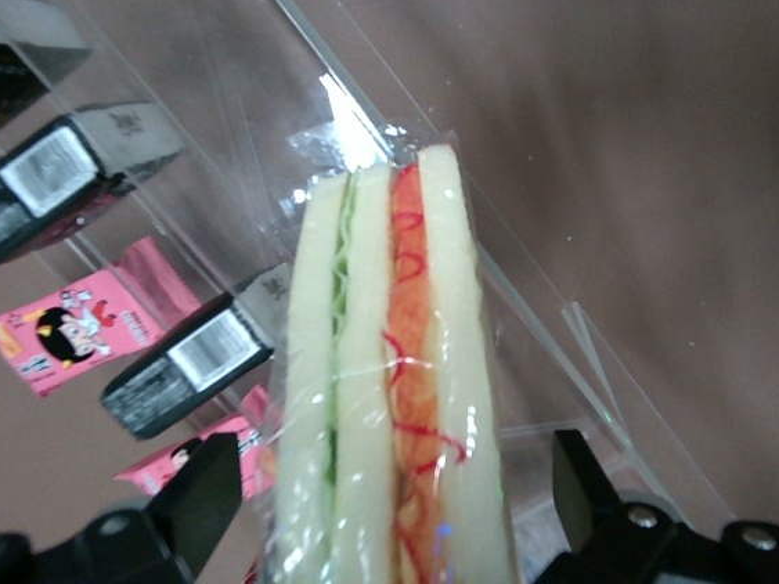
camera depth of the sandwich located at (389,392)	12 cm
Wrist camera up/down from the gripper axis toward the sandwich located at (389,392)	Up
